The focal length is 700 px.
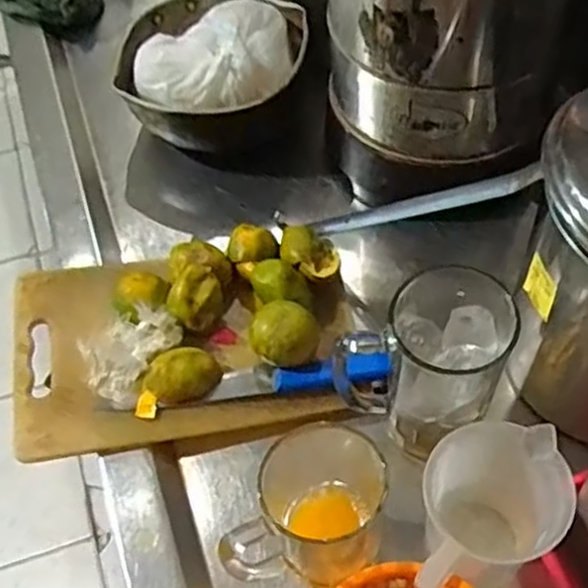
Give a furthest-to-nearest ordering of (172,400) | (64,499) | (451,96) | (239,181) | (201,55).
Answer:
(64,499) → (239,181) → (201,55) → (451,96) → (172,400)

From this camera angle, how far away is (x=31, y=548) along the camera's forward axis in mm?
1420

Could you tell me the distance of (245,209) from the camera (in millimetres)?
829

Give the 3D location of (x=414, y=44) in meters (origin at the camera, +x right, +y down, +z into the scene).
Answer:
(0.098, -0.194, 0.591)

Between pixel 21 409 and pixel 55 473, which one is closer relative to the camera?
pixel 21 409

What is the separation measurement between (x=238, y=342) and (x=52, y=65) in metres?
0.460

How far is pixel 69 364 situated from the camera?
604 millimetres

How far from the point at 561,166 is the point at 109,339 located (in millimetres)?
388

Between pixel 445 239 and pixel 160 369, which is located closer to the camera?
pixel 160 369

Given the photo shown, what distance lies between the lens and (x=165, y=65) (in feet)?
2.472

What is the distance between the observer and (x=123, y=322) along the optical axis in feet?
2.041

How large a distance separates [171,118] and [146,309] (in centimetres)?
23.5

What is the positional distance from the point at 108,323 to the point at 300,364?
0.174 m

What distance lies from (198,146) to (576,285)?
0.445 metres

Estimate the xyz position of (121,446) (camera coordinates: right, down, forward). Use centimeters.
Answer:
(-14.0, 12.6, 57.3)

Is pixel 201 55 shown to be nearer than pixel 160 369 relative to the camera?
No

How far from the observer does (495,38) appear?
61.1cm

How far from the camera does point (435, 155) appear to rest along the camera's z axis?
675 millimetres

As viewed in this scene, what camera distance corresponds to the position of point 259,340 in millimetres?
584

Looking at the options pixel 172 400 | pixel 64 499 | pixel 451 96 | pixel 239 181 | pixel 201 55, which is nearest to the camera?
pixel 172 400

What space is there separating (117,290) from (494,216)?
1.220 ft

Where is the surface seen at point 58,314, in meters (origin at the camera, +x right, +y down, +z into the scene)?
(-0.205, 0.022, 0.644)

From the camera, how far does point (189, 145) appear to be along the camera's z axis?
2.566 ft
